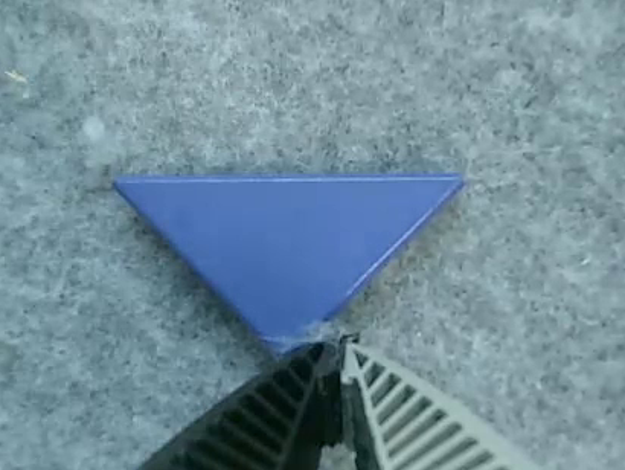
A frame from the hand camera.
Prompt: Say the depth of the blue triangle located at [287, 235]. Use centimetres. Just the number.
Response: 12.2

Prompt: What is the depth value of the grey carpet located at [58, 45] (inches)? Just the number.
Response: 5.4

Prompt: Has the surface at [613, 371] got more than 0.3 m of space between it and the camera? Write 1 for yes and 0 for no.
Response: 0

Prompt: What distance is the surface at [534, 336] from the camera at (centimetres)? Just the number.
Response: 12.2

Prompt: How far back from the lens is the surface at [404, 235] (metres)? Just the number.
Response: 0.119

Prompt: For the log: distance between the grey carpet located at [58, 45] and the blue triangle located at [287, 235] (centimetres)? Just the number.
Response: 5.8

